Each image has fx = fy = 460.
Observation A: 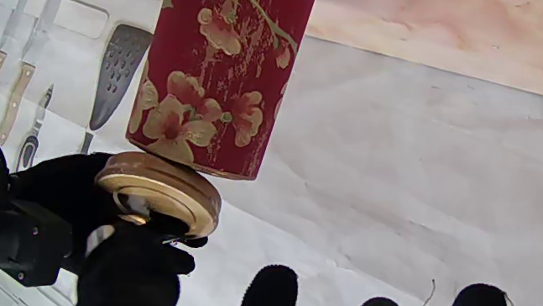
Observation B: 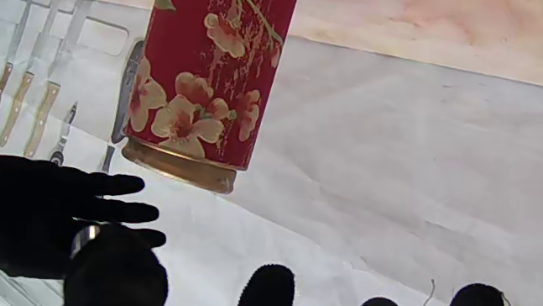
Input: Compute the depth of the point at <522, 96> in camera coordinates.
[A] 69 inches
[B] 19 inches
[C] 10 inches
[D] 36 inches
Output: B
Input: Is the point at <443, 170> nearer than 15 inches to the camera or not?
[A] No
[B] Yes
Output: A
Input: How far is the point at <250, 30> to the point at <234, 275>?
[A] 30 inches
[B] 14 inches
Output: B
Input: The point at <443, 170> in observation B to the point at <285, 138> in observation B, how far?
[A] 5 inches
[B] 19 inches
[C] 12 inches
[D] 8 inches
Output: D
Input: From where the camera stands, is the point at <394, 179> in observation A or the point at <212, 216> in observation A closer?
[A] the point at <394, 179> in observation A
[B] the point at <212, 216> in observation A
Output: B
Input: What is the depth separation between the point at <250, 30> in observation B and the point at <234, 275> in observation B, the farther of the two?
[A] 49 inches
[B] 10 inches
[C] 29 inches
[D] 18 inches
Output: B
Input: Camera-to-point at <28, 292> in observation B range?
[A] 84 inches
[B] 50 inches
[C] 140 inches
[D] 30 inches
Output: D
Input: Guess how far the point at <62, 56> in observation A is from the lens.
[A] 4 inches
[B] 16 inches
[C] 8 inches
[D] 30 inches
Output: D
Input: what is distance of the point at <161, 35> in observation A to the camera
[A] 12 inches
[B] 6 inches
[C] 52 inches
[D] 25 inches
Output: A
